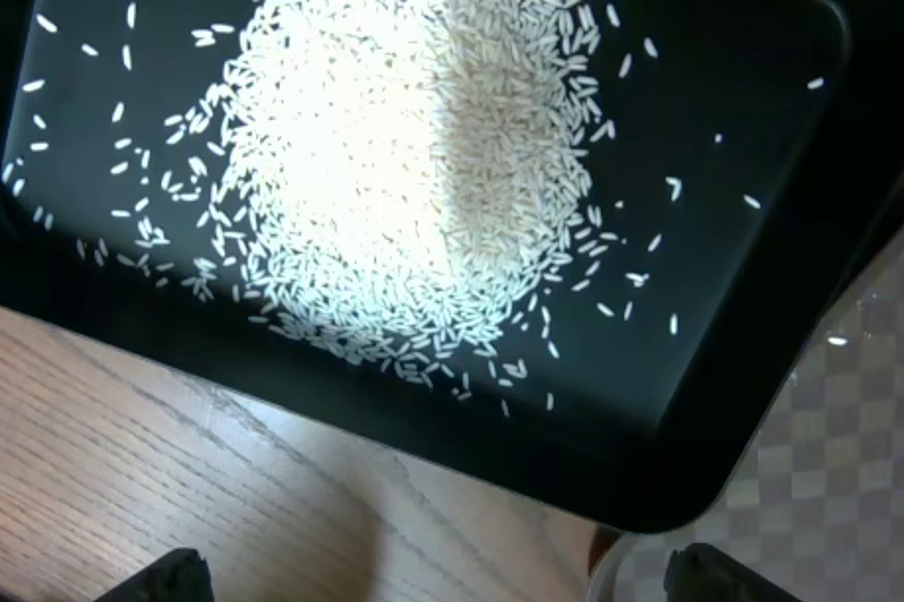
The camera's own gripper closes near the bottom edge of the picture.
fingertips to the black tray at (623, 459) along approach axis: 0.13 m
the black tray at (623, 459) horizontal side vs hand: right
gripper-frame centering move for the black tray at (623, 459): 0.07 m to the right and 0.07 m down
